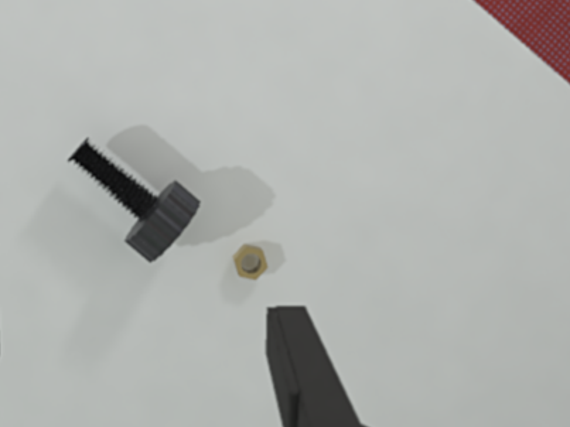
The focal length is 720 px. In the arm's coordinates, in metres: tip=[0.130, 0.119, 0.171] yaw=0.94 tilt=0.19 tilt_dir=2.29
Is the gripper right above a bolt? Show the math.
Bolt: pixel (149, 209)
Spot straight below the gripper: (140, 187)
Error right in the image ≈ 0.005 m
Error up in the image ≈ -0.012 m
Image right, in the arm's axes = (cos(yaw), sin(yaw)) = (cos(0.94), sin(0.94)) = (0.590, 0.808)
Image up, in the arm's axes = (-sin(yaw), cos(yaw)) = (-0.808, 0.590)
Move = error right * image right + error up * image up = 0.005 * (0.590, 0.808) + (-0.012) * (-0.808, 0.590) = (0.013, -0.003) m
New position = tip + move = (0.130, 0.119) + (0.013, -0.003) = (0.143, 0.116) m
Length of the move = sqrt(0.013^2 + (-0.003)^2) = 0.013 m
Lined up (within 0.02 m)? 0.013 < 0.02, so yes
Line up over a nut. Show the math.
Nut: pixel (258, 269)
Spot straight below the gripper: (140, 187)
Error right in the image ≈ 0.075 m
Error up in the image ≈ -0.055 m
Image right, in the arm's axes = (cos(yaw), sin(yaw)) = (cos(0.94), sin(0.94)) = (0.590, 0.808)
Image up, in the arm's axes = (-sin(yaw), cos(yaw)) = (-0.808, 0.590)
Move = error right * image right + error up * image up = 0.075 * (0.590, 0.808) + (-0.055) * (-0.808, 0.590) = (0.089, 0.028) m
New position = tip + move = (0.130, 0.119) + (0.089, 0.028) = (0.219, 0.147) m
Length of the move = sqrt(0.089^2 + 0.028^2) = 0.093 m
Lined up before moving (within 0.02 m)? 0.093 >= 0.02, so no
